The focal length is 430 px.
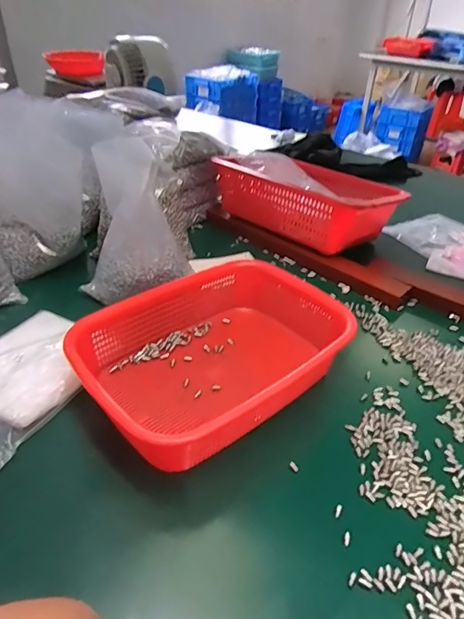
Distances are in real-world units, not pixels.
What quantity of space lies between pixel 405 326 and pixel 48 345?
0.466 meters

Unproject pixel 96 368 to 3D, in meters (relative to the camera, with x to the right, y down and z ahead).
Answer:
(-0.156, 0.068, 0.501)

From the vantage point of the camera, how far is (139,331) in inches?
20.98

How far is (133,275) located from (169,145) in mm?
232

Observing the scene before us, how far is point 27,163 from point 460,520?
81.2 centimetres

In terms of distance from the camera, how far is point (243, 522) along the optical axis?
1.275 ft

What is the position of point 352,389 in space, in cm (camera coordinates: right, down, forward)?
(13.6, 9.0, 49.2)

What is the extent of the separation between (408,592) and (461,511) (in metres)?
0.092

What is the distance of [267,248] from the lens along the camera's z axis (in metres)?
0.750

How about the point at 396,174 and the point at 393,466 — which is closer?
the point at 393,466

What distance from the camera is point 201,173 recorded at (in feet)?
2.479

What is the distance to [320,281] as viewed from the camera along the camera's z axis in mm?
670

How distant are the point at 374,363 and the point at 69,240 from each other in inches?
18.31

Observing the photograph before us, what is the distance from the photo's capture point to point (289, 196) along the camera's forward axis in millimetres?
681

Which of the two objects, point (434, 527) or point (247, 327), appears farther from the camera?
point (247, 327)

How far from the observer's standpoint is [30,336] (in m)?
0.549

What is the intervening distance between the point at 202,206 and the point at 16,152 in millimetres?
319

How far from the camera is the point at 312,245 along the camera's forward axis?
0.703 m

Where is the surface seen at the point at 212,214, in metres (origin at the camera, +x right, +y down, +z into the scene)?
(-0.037, -0.179, 0.817)

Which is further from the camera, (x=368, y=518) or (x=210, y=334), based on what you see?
(x=210, y=334)

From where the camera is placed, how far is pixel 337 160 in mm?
1069

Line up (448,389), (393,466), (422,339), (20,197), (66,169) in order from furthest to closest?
(66,169), (20,197), (422,339), (448,389), (393,466)

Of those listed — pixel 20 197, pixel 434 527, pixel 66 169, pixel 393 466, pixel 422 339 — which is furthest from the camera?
pixel 66 169
